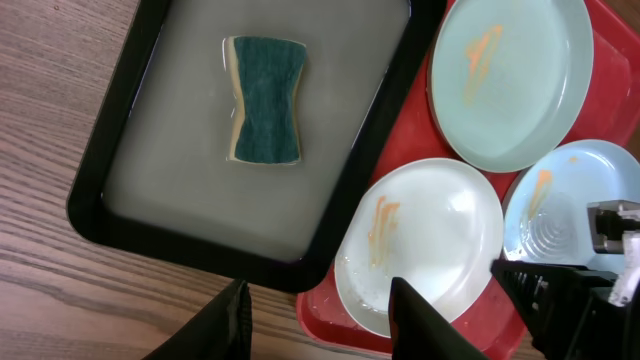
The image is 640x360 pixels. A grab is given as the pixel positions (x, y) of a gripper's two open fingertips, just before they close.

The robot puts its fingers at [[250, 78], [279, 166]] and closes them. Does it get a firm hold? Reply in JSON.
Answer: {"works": false, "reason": "finger_hits_object"}

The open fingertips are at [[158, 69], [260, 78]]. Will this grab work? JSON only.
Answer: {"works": false, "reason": "finger_hits_object"}

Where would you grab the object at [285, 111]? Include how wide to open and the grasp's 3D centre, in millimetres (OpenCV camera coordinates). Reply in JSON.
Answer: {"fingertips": [[219, 99], [304, 106]], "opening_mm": 65, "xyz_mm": [-44, -60, 251]}

